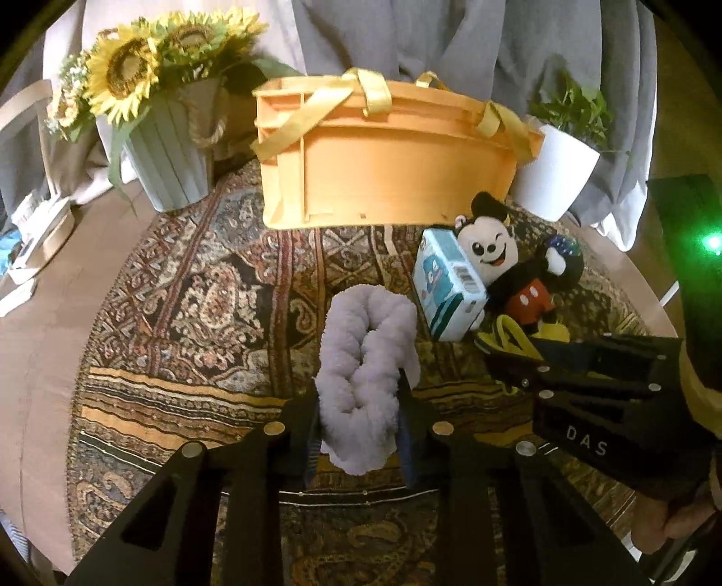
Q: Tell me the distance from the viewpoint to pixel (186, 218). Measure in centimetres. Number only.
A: 27.6
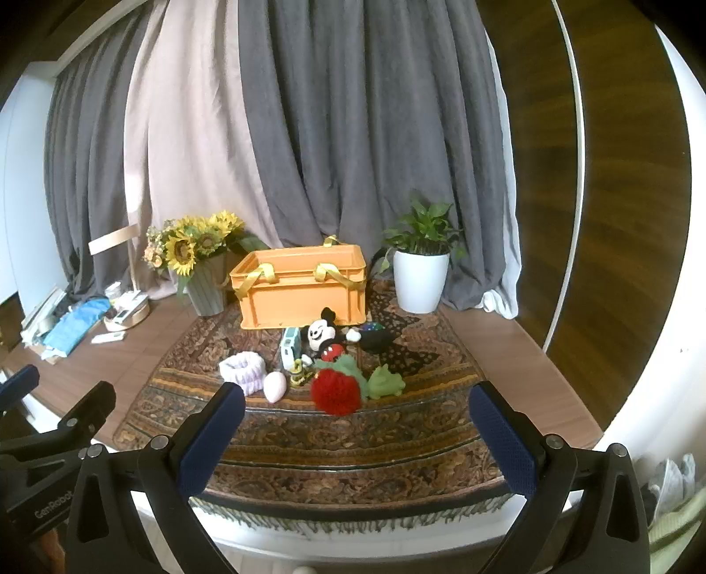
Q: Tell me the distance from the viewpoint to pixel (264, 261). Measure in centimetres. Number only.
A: 69.7
